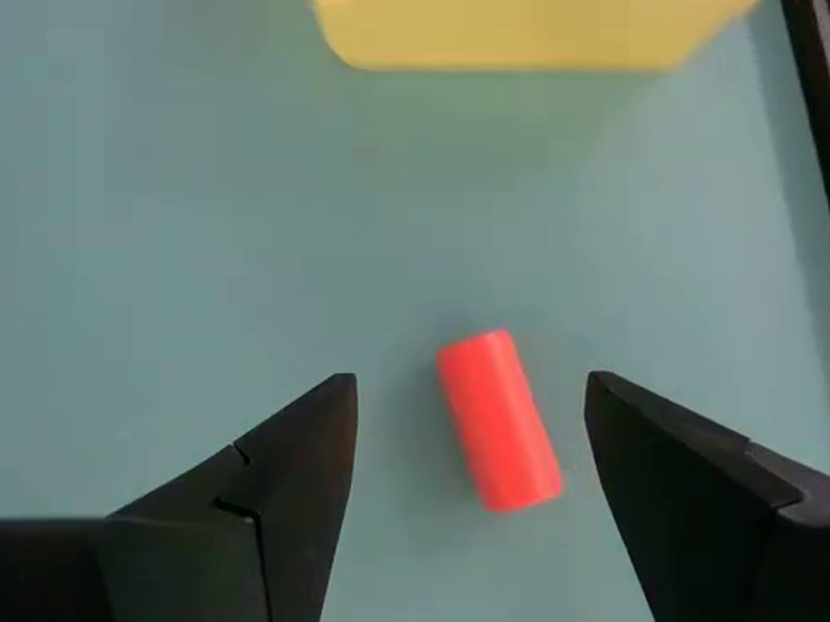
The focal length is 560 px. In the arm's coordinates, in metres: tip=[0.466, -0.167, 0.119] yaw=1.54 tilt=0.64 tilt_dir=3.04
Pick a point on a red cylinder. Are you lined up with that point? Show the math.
Red cylinder: at (502, 434)
Where the gripper would land if it went straight down: (441, 435)
Error right in the image ≈ 0.020 m
Error up in the image ≈ 0.000 m
Image right, in the arm's axes = (cos(yaw), sin(yaw)) = (cos(1.54), sin(1.54)) = (0.031, 1.000)
Image up, in the arm's axes = (-sin(yaw), cos(yaw)) = (-1.000, 0.031)
Move = error right · image right + error up · image up = 0.020 · (0.031, 1.000) + 0.000 · (-1.000, 0.031) = (0.001, 0.020) m
Goal = tip + move = (0.466, -0.167) + (0.001, 0.020) = (0.467, -0.147) m
Distance to move = √(0.001² + 0.020²) = 0.02002 m
Lined up (within 0.02 m)? 0.02002 ≥ 0.02, so no
